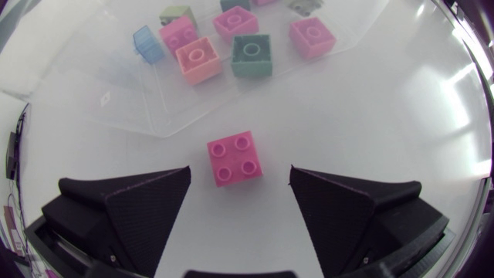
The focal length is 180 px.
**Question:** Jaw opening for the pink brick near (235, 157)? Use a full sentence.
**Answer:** The pink brick near (235, 157) is approximately 3.1 centimeters in width.

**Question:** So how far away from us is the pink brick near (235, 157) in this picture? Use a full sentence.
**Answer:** The estimated depth of the pink brick near (235, 157) from the camera is 11.2 centimeters.

